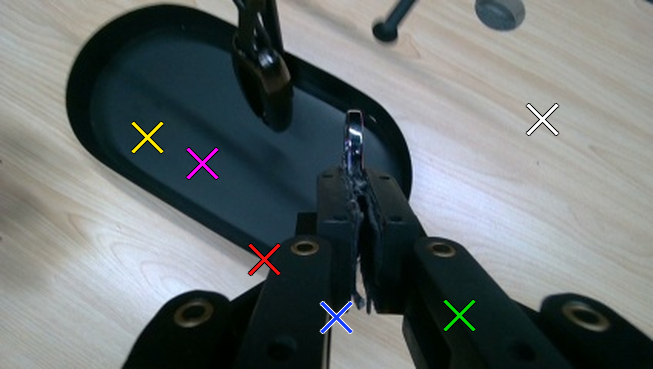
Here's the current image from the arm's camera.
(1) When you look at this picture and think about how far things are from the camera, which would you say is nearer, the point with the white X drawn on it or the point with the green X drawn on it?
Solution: The point with the green X drawn on it
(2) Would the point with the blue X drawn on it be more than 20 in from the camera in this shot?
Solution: Nope
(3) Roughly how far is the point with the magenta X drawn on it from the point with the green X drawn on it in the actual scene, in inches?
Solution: 10.6 in
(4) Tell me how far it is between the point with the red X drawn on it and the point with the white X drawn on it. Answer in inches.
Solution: 11.0 in
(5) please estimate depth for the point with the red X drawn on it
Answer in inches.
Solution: 10.4 in
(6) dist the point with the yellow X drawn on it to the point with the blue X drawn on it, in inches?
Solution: 8.8 in
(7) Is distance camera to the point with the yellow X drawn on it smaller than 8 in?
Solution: Nope
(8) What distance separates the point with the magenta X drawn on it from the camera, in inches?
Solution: 11.4 in
